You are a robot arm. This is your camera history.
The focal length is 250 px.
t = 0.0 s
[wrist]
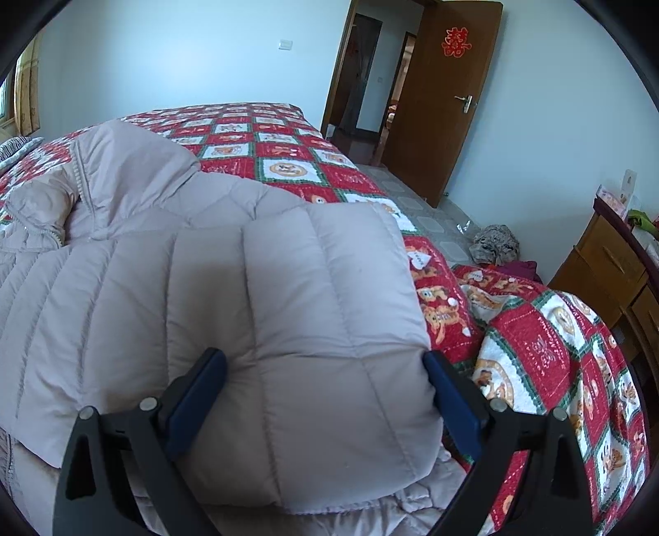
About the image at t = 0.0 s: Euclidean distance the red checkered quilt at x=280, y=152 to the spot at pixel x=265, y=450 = 0.408m
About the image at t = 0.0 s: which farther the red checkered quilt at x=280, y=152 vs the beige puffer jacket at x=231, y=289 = The red checkered quilt
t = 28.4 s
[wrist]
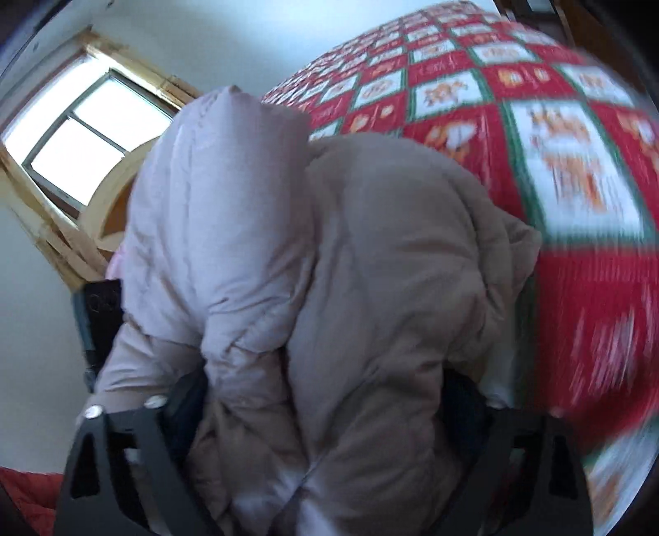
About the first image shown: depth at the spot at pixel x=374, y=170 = 2.305m
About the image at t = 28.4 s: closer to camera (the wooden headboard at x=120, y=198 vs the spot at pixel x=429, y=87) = The spot at pixel x=429, y=87
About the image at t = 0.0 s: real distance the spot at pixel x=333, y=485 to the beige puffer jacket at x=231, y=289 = 0.098m
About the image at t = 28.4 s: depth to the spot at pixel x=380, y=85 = 0.284m
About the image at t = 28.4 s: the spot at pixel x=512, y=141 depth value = 0.122m
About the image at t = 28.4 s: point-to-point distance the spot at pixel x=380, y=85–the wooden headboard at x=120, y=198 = 1.687m
